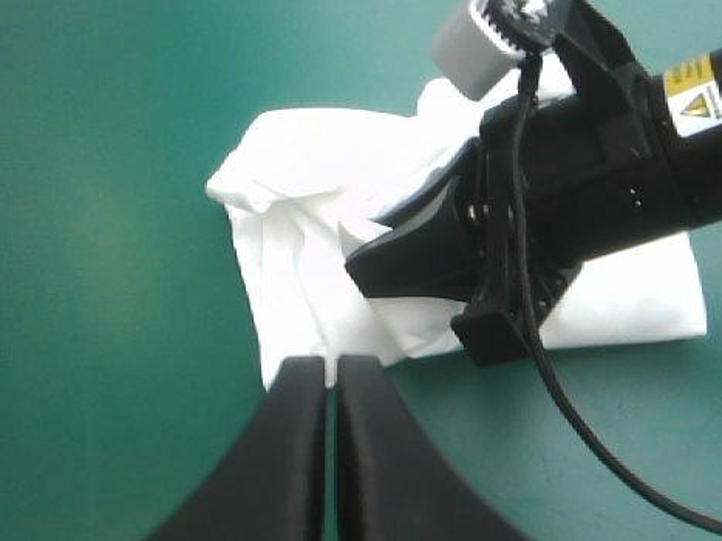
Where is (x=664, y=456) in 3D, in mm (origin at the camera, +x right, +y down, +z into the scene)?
(149, 91, 396)

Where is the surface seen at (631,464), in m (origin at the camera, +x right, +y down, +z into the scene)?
(0.134, 0.095, 0.398)

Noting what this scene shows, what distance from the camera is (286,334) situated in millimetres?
447

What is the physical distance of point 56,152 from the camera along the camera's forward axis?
1.728 feet

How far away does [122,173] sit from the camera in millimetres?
511

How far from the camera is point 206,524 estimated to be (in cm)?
7.4

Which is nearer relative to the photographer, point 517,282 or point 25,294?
point 517,282

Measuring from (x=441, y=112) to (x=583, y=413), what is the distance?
7.63 inches

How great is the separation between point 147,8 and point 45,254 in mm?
200

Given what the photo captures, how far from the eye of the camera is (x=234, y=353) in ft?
1.493

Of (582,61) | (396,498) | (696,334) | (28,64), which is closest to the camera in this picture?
(396,498)

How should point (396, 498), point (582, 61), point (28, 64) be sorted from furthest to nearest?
point (28, 64)
point (582, 61)
point (396, 498)

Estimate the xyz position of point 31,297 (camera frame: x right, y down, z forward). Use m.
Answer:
(-0.213, 0.017, 0.492)

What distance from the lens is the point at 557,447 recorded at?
1.333 ft

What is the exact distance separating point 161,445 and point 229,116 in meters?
0.217

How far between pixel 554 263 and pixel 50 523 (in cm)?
32.2

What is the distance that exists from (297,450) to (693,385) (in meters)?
0.363

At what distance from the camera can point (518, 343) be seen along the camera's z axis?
292 millimetres

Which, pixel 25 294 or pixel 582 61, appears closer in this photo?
pixel 582 61

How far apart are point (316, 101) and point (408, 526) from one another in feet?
1.480

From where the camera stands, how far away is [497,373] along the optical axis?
42.4 cm

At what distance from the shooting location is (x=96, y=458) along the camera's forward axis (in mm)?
449
